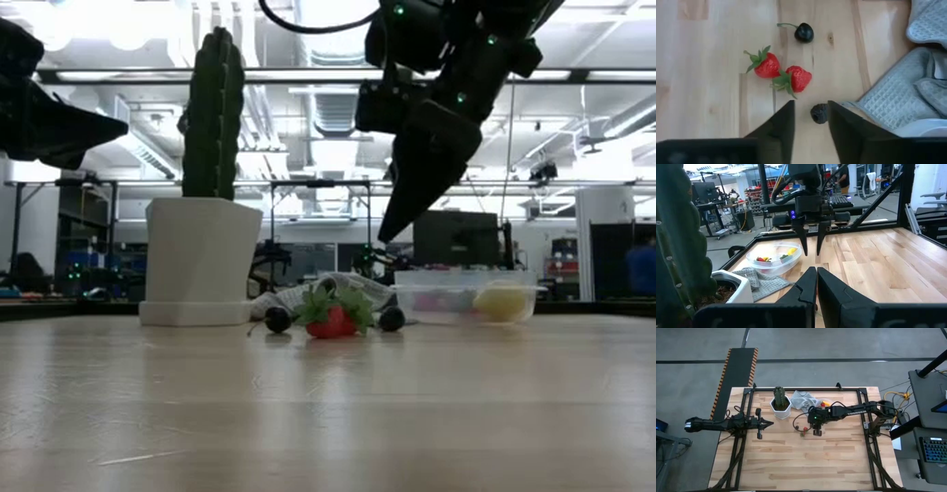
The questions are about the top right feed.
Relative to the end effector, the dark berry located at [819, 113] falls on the right.
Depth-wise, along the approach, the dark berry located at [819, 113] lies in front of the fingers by 5.6cm.
